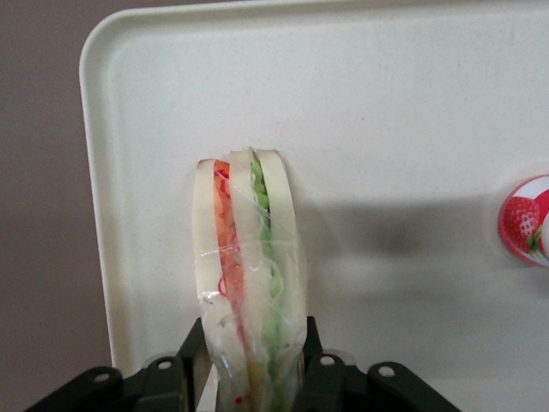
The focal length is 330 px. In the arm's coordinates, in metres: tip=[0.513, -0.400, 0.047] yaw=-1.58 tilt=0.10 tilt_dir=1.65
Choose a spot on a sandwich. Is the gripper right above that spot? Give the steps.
Sandwich: pixel (249, 257)
Spot straight below the gripper: (252, 317)
Error right in the picture: about 0.004 m
Error up in the picture: about 0.037 m
Picture right, in the arm's axes = (cos(yaw), sin(yaw)) = (cos(-1.58), sin(-1.58)) = (-0.009, -1.000)
Picture up, in the arm's axes = (-sin(yaw), cos(yaw)) = (1.000, -0.009)
Move = error right * picture right + error up * picture up = 0.004 * (-0.009, -1.000) + 0.037 * (1.000, -0.009) = (0.037, -0.004) m
Target = tip + move = (0.513, -0.400) + (0.037, -0.004) = (0.550, -0.404) m
Length of the move = sqrt(0.037^2 + (-0.004)^2) = 0.037 m
Lined up (within 0.02 m)? 0.037 >= 0.02, so no
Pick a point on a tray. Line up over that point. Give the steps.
Tray: pixel (386, 103)
Spot straight below the gripper: (252, 317)
Error right in the picture: about 0.069 m
Error up in the picture: about 0.106 m
Picture right, in the arm's axes = (cos(yaw), sin(yaw)) = (cos(-1.58), sin(-1.58)) = (-0.009, -1.000)
Picture up, in the arm's axes = (-sin(yaw), cos(yaw)) = (1.000, -0.009)
Move = error right * picture right + error up * picture up = 0.069 * (-0.009, -1.000) + 0.106 * (1.000, -0.009) = (0.105, -0.070) m
Target = tip + move = (0.513, -0.400) + (0.105, -0.070) = (0.618, -0.470) m
Length of the move = sqrt(0.105^2 + (-0.070)^2) = 0.126 m
Lined up before moving (within 0.02 m)? 0.126 >= 0.02, so no
